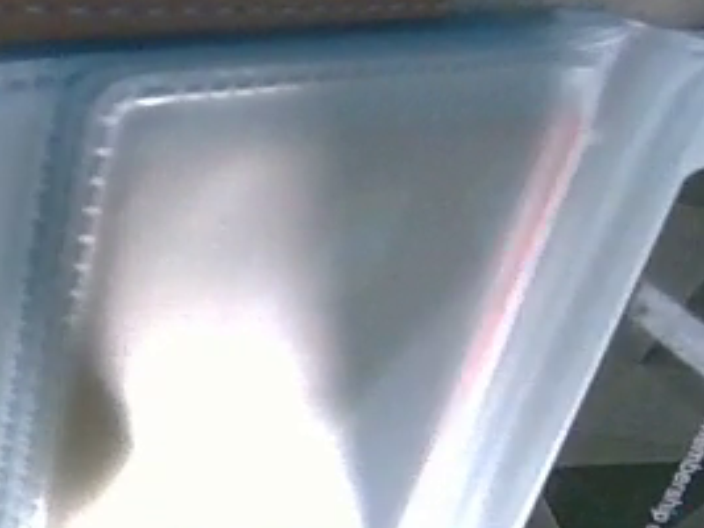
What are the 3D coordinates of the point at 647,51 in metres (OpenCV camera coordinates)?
(0.032, -0.023, 0.114)

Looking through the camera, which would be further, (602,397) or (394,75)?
(602,397)

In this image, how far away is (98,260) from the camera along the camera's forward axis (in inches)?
2.85

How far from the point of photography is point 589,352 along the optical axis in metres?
0.136

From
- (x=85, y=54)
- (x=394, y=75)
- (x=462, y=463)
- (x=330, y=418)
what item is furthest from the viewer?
(x=462, y=463)

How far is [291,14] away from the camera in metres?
0.077

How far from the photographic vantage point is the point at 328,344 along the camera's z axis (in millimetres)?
97

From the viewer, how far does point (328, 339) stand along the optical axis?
0.318 ft

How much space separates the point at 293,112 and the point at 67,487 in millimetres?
35

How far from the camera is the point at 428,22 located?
89 mm

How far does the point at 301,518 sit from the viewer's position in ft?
0.364

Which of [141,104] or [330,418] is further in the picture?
[330,418]

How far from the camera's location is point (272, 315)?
3.50 inches

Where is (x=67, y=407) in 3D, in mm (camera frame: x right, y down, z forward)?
(-22, 11, 77)

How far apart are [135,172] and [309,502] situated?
52mm

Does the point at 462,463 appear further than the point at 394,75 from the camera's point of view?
Yes

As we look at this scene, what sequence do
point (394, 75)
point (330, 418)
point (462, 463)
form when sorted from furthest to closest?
1. point (462, 463)
2. point (330, 418)
3. point (394, 75)

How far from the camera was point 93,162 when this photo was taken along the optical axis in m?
0.068

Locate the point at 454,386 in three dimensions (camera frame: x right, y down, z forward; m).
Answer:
(0.011, 0.014, 0.119)

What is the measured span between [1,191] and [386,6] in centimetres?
3.7

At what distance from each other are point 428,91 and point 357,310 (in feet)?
0.072
